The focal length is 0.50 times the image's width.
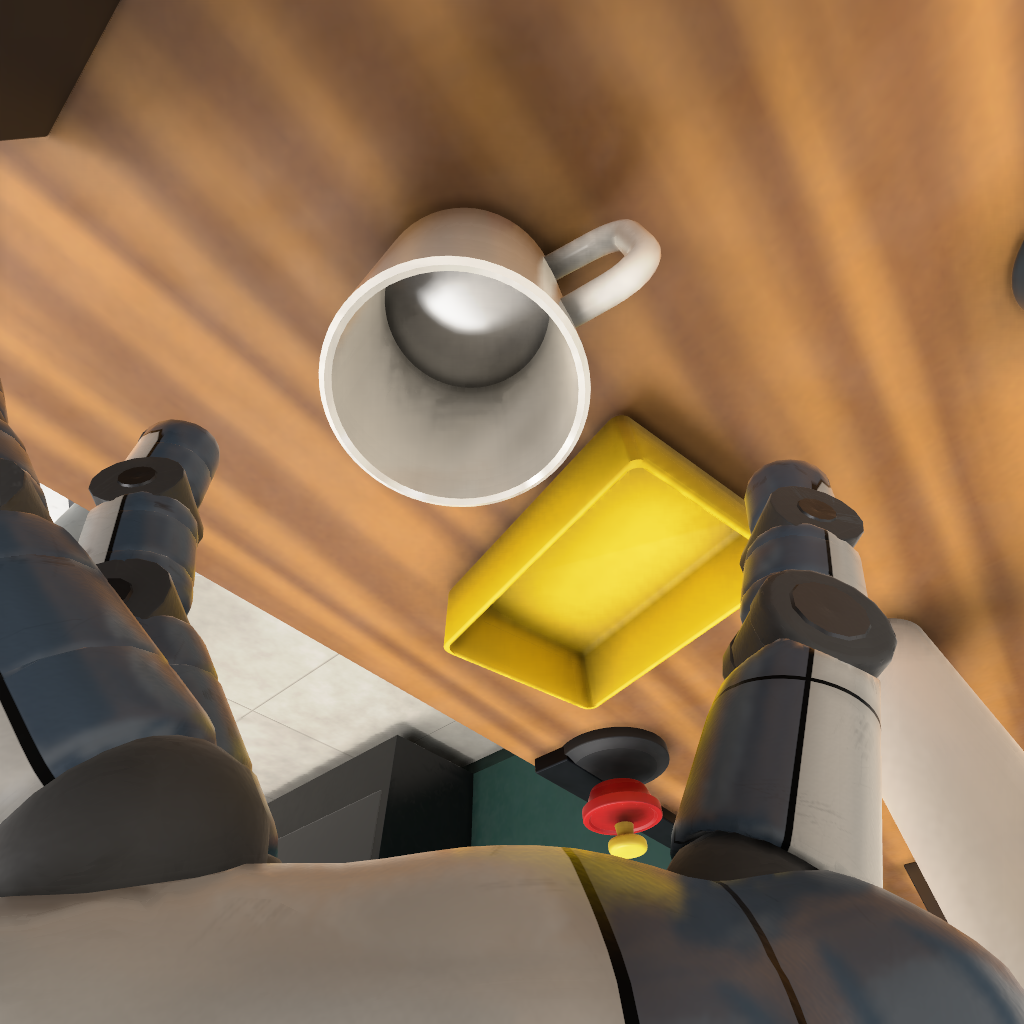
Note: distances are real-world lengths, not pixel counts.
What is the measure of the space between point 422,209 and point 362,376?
0.083m

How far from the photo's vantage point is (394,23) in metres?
0.194

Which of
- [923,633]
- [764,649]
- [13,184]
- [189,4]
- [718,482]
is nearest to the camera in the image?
[764,649]

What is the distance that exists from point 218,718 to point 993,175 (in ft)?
1.113

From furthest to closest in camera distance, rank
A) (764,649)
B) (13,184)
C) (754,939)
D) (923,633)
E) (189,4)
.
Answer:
(923,633), (13,184), (189,4), (764,649), (754,939)

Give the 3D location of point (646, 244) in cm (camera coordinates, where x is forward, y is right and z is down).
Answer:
(17.1, 4.3, -8.6)

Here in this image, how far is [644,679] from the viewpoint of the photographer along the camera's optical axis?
1.479 ft

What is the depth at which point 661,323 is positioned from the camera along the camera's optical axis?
0.264 meters

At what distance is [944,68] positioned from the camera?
20.6cm

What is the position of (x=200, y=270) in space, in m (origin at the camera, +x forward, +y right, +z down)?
(0.244, -0.143, -0.111)

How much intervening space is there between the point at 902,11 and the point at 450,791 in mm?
2386

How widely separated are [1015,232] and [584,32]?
0.703ft

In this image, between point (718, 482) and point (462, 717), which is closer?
point (718, 482)

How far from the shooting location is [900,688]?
0.366m

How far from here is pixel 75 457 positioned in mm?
303

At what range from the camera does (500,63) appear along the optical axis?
20.2 cm

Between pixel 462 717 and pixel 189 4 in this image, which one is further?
pixel 462 717

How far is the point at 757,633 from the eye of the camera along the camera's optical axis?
92mm

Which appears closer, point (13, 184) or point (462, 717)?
point (13, 184)

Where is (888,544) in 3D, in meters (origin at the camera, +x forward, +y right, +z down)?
(0.361, 0.256, 0.022)

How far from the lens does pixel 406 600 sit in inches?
15.10

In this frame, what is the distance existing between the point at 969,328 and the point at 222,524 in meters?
0.433

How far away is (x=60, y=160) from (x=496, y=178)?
0.584 ft
